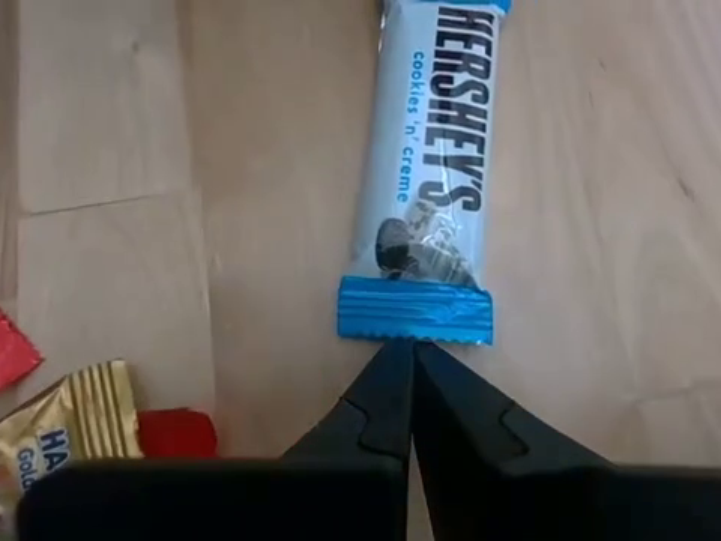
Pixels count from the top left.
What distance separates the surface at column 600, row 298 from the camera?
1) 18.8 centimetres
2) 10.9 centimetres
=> 2
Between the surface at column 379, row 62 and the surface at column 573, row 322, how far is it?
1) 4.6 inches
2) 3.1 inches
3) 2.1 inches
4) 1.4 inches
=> 2
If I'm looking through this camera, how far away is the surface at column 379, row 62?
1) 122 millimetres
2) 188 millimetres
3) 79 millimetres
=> 1
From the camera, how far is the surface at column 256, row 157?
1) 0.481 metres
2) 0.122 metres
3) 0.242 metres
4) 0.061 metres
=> 2
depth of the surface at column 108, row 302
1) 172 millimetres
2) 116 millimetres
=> 2
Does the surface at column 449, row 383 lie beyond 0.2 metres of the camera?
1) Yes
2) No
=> 2
